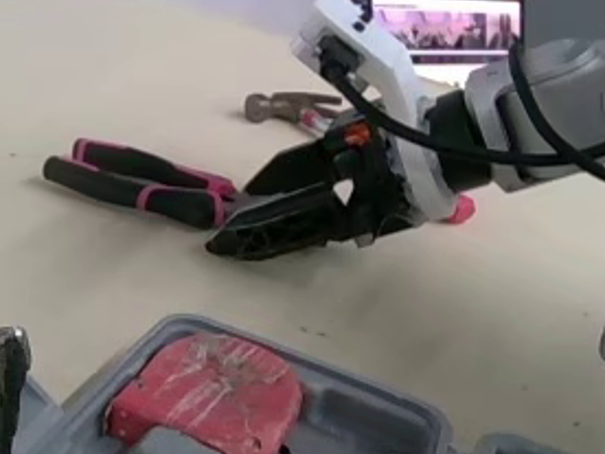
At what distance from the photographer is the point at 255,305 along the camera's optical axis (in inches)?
14.40

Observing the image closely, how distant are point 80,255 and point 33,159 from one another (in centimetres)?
10.2

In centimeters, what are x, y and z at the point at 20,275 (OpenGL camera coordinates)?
(-11.7, -2.0, -35.1)

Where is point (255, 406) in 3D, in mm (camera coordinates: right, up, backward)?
(-15, -59, -281)

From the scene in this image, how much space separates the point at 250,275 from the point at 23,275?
0.328ft

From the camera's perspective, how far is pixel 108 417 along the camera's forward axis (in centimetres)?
26.8

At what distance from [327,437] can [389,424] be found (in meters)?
0.022

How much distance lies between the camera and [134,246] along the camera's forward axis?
1.279 ft

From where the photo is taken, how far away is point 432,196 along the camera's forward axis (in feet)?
1.296

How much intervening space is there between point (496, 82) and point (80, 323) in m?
0.206

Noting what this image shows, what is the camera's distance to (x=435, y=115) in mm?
397

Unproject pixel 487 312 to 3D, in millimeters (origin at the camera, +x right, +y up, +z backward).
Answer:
(84, -39, -398)

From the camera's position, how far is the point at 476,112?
38.6 cm

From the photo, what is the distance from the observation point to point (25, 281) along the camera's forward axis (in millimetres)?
346

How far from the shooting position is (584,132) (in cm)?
36.9

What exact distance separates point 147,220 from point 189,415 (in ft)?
0.531

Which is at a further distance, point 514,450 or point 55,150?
point 55,150

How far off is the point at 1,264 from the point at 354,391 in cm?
15.9

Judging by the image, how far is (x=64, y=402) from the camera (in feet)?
0.940
